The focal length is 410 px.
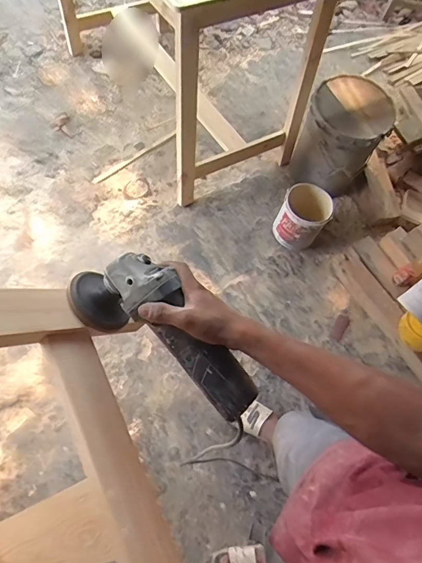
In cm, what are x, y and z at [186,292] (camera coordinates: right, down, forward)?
(-3.1, 1.5, 52.9)

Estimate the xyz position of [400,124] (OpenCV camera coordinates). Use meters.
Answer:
(0.862, -0.712, 1.898)

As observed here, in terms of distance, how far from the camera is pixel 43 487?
4.076ft

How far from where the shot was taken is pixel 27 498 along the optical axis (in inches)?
48.32

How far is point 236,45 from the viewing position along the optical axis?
91.34 inches

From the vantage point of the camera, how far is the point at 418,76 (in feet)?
7.653

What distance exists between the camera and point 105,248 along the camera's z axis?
5.186 ft

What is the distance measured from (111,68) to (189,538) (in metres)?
2.196

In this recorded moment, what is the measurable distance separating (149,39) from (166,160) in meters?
0.826

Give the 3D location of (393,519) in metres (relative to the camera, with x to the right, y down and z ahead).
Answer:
(0.142, 0.185, 0.313)

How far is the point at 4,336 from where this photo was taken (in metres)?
0.462

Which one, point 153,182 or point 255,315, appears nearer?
point 255,315

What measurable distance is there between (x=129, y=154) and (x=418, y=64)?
174.1 centimetres

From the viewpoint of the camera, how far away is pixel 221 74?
6.981ft

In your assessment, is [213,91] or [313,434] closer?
[313,434]

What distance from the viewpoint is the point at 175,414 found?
4.457 ft

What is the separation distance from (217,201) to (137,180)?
1.155 feet

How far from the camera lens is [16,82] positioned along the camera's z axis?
6.789 feet

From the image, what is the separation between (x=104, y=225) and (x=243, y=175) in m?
0.623

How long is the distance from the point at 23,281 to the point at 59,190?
433mm

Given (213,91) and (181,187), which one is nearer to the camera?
(181,187)

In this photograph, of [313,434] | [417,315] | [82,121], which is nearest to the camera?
[313,434]

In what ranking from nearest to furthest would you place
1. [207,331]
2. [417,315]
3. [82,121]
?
[207,331] < [417,315] < [82,121]
